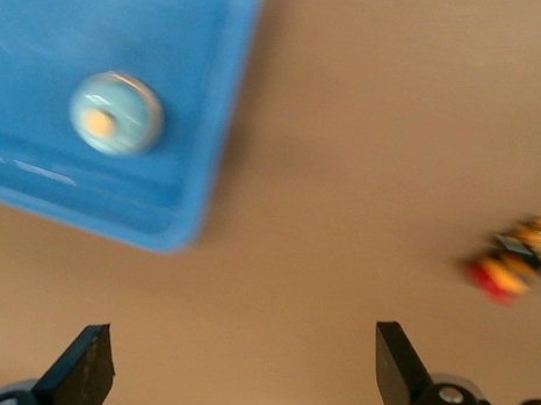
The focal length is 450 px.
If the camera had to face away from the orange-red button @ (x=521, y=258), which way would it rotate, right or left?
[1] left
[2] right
[1] left
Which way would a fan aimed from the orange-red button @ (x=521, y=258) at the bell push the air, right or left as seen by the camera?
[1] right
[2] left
[2] left
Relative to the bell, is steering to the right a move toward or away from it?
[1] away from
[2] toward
[1] away from
